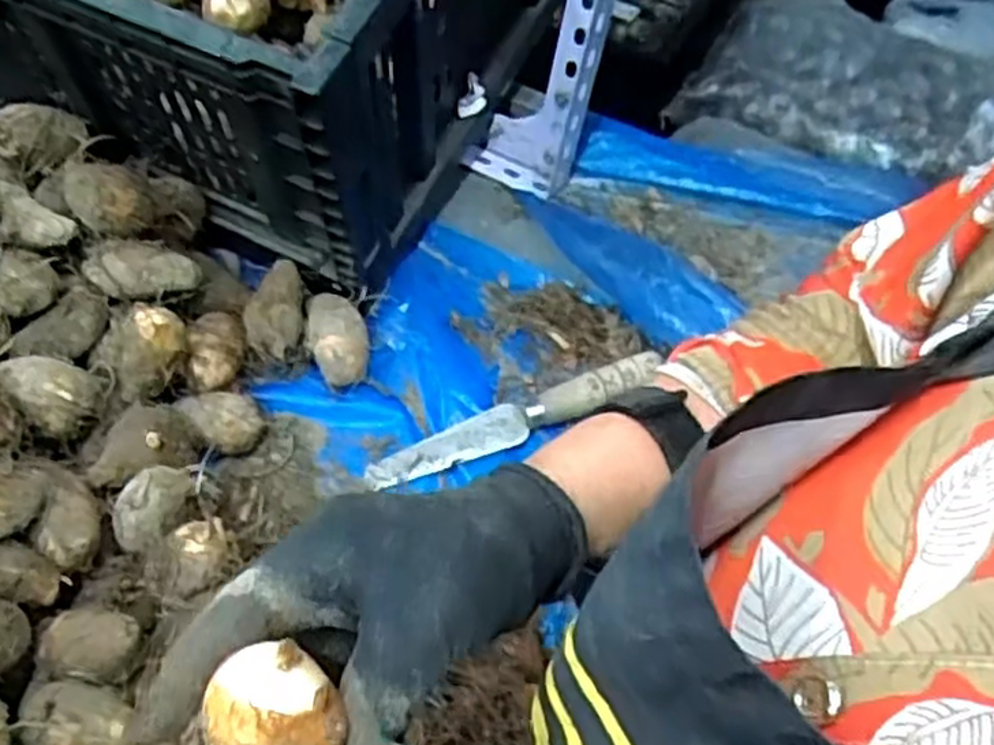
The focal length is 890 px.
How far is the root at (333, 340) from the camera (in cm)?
57.7
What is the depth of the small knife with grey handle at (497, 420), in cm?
55.7
